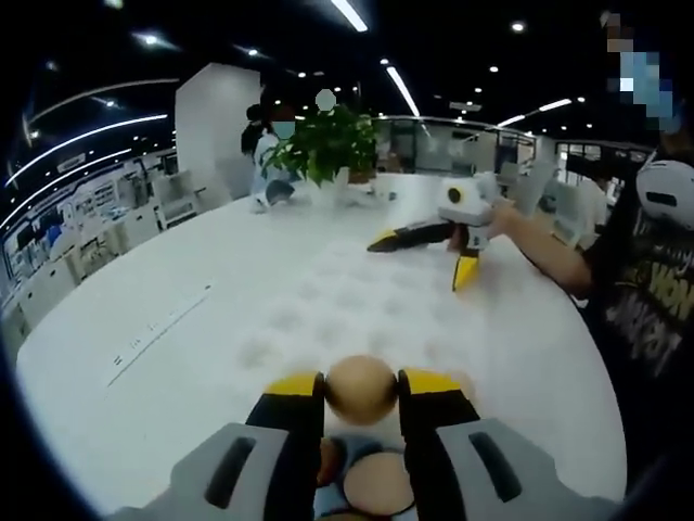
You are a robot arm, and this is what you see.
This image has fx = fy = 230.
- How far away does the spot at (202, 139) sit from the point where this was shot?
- ~223.7 centimeters
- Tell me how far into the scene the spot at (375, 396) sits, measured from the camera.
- ~9.2 centimeters
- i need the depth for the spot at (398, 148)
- ~515.4 centimeters
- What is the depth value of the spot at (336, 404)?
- ~9.4 centimeters
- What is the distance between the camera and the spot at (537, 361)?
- ~17.2 centimeters
